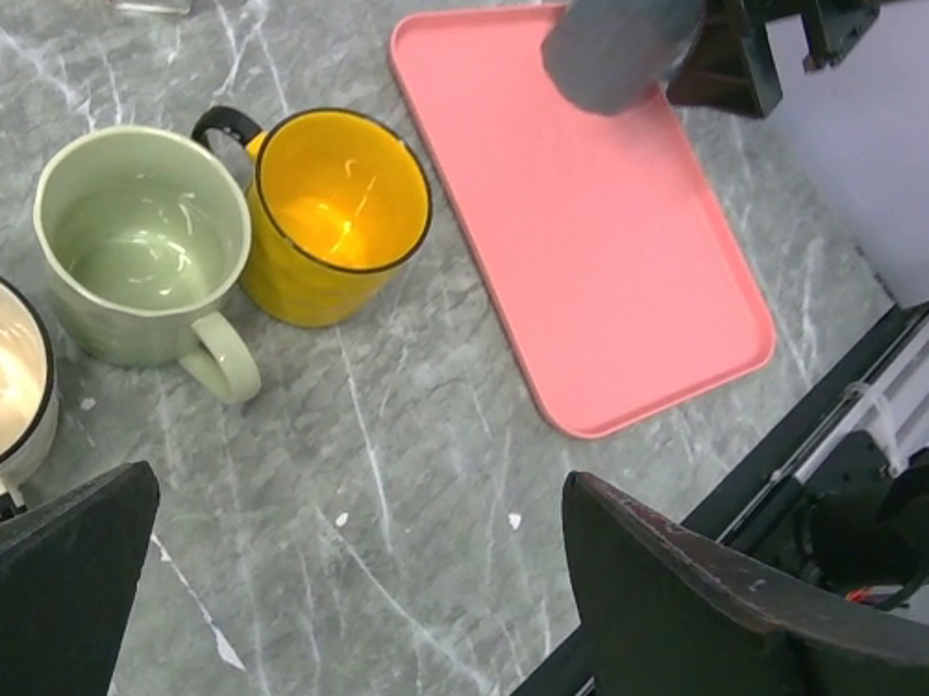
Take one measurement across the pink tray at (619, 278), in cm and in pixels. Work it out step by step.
True span: about 30.8 cm
Edges: (499, 10), (673, 404)
Span in the image = sqrt((673 - 499)^2 + (404 - 10)^2) = 431 px
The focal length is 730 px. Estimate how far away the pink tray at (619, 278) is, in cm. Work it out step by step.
Distance = focal length * true span / span in the image = 730 * 30.8 / 431 = 52.2 cm
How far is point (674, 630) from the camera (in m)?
0.090
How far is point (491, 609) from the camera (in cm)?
40.8
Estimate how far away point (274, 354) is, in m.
0.401
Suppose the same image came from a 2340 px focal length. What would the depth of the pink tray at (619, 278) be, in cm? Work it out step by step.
Distance = focal length * true span / span in the image = 2340 * 30.8 / 431 = 167.2 cm
